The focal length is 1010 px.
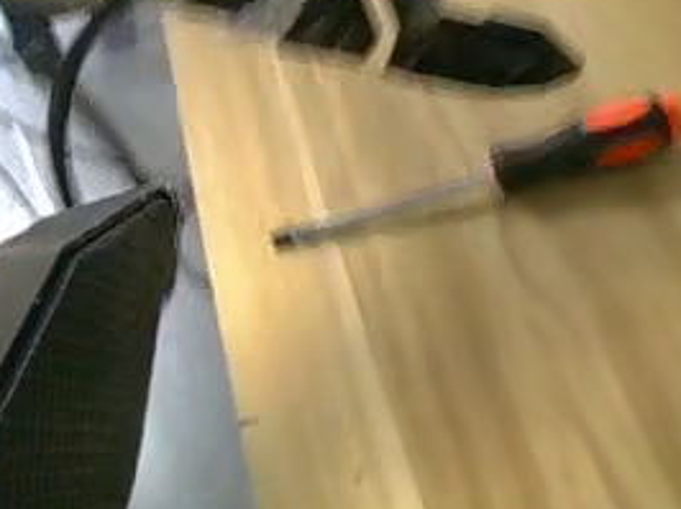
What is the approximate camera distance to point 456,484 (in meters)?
0.332

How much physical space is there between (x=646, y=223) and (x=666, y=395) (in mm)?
77

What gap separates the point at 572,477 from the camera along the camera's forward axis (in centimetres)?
32.7

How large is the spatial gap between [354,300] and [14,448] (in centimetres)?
31.9

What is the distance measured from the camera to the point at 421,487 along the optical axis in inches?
13.12

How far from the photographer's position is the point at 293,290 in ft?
1.307

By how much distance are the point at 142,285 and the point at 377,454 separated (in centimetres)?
25.7

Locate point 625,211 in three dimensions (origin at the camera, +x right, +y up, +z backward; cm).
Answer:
(11.3, 1.7, -39.5)

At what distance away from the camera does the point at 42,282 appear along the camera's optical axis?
0.079m

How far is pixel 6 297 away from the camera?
79 mm

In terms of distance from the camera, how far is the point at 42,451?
76 mm

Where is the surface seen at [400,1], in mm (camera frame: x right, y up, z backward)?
(19, 80, -310)

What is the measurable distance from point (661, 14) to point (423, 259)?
0.186 metres

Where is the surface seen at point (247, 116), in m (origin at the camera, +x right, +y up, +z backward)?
(-0.043, 0.065, -0.473)

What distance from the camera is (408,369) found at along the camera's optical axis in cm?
36.5

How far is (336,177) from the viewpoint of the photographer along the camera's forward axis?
1.429 feet
